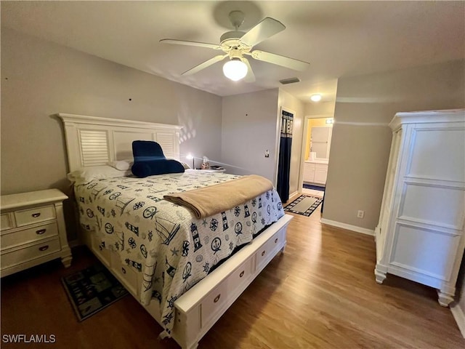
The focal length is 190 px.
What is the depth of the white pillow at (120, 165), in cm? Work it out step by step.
Edges: (106, 164), (133, 164)
Real size: about 33.4 cm
Size in pixels = 133 - 106 = 27 px
Depth = focal length * real size / size in pixels = 190 * 33.4 / 27 = 235.0 cm
